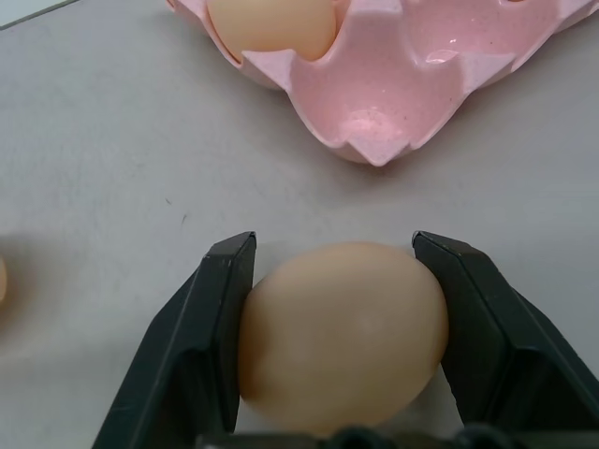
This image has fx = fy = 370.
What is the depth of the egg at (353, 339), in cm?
7.7
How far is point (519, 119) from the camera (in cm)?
12.6
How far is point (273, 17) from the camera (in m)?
0.109
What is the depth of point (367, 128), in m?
0.122
